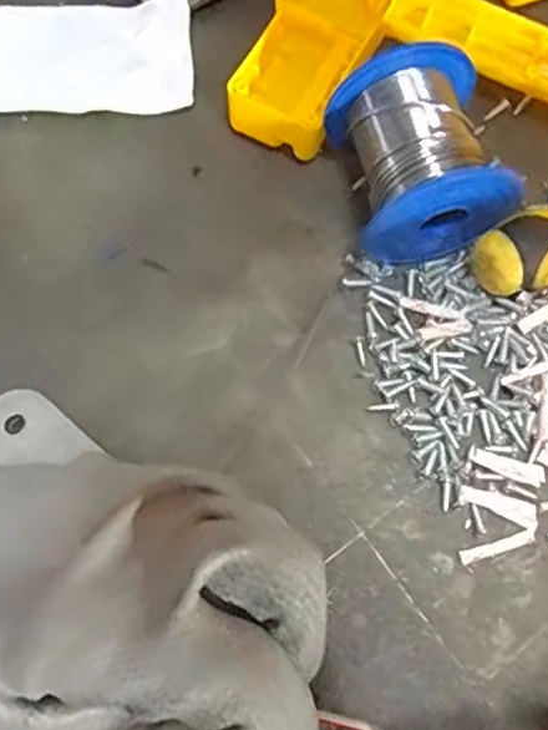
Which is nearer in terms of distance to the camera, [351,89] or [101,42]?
[351,89]

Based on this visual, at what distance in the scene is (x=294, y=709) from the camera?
0.148 meters

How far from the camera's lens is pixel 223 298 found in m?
0.301

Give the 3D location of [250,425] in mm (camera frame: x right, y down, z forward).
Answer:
(-9, 25, 285)

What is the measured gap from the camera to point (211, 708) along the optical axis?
139 millimetres

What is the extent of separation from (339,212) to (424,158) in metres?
0.060

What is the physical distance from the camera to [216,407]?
0.287 meters

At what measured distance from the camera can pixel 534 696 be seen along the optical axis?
251 mm

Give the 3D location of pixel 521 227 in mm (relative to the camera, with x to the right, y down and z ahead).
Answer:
(98, -54, 273)

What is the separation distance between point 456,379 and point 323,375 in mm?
54

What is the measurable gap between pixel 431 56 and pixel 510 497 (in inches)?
6.84

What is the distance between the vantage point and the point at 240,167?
0.319 meters

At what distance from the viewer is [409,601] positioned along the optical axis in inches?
10.25

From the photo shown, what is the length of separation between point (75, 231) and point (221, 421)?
106mm

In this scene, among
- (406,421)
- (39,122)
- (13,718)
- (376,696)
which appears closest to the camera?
(13,718)

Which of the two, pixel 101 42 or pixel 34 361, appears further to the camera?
pixel 101 42

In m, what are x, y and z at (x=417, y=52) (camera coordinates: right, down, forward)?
(0.055, -0.120, 0.268)

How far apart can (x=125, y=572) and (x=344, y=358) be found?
0.527 feet

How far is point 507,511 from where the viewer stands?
26.7 centimetres

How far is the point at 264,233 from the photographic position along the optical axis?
1.018ft

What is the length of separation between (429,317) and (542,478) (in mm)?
79

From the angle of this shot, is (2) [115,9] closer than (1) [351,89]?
No

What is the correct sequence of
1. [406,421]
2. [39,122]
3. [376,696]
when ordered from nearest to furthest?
[376,696]
[406,421]
[39,122]
